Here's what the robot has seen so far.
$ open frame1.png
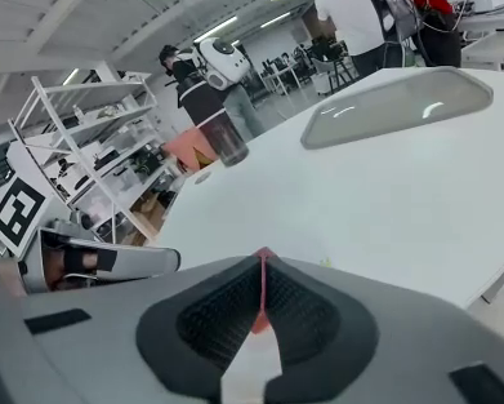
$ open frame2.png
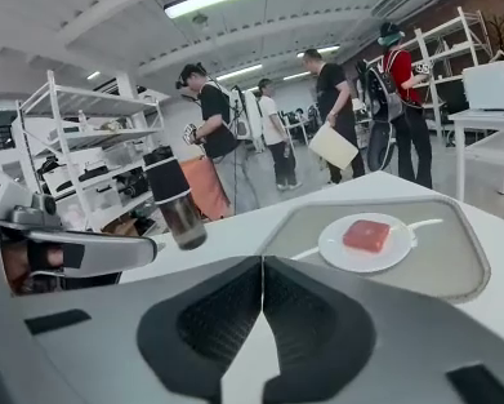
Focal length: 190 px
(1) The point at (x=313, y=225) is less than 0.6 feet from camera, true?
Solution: No.
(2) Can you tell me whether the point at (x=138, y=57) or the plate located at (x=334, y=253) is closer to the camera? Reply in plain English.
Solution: That's the plate located at (x=334, y=253).
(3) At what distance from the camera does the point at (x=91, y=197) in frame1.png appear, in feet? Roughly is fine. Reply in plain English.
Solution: I'd estimate 5 feet.
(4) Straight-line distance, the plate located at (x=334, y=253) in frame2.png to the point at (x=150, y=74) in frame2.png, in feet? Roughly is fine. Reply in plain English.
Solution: Close to 15 feet.
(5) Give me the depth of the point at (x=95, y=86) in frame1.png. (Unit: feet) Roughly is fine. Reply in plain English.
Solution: It's roughly 5 feet from the lens.
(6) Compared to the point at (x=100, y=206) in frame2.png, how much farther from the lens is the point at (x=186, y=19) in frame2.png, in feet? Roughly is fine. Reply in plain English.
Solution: The point at (x=186, y=19) in frame2.png is farther by 2 feet.
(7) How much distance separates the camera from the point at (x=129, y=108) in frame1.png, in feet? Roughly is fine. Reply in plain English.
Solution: Maybe 9 feet.
